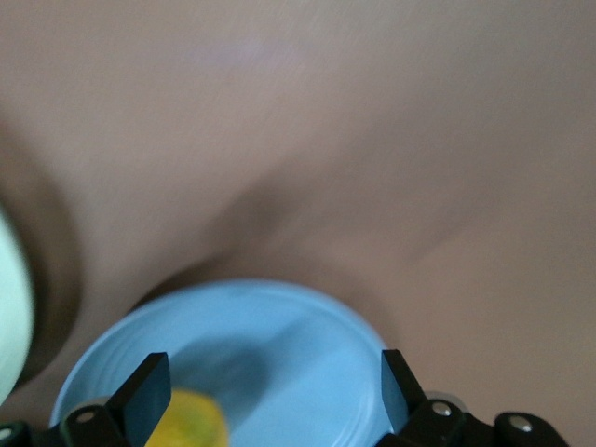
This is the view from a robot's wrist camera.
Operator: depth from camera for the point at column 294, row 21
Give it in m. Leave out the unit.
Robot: 0.178
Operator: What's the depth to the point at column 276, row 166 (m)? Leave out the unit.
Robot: 0.197
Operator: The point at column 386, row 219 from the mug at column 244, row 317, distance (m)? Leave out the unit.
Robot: Mug not found
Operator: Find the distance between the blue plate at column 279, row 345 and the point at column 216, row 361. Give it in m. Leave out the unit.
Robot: 0.039
